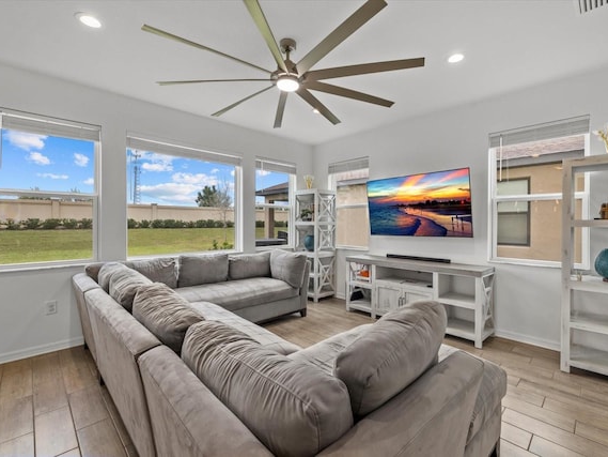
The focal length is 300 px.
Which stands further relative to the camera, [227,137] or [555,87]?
[227,137]

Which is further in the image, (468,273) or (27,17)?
(468,273)

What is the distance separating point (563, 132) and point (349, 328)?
3013 mm

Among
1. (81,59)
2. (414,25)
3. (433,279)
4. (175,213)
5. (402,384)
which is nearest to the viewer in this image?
(402,384)

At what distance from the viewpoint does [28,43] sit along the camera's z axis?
2.39 metres

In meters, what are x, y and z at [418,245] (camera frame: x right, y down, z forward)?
(1.54, 0.23, 3.94)

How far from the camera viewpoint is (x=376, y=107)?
353 centimetres

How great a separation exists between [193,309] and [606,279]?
10.5 ft

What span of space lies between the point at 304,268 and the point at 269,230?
127 centimetres

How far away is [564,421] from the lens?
6.09ft

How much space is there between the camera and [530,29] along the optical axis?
81.4 inches

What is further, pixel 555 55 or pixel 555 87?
pixel 555 87

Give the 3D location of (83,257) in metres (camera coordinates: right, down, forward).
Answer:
(-2.35, 0.31, 3.22)

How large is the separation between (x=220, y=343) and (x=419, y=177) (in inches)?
131

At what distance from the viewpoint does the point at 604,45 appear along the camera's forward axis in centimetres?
225

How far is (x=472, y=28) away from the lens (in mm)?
2072

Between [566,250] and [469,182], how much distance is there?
1.16 metres

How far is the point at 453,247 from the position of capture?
3.60 metres

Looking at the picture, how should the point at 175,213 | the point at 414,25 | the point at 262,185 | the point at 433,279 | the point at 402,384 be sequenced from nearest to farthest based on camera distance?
the point at 402,384 → the point at 414,25 → the point at 433,279 → the point at 175,213 → the point at 262,185

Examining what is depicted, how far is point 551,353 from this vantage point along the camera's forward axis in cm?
279

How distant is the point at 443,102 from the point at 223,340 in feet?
11.5

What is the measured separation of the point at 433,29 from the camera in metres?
2.10

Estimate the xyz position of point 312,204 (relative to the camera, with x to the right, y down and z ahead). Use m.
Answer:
(0.15, -0.39, 4.87)
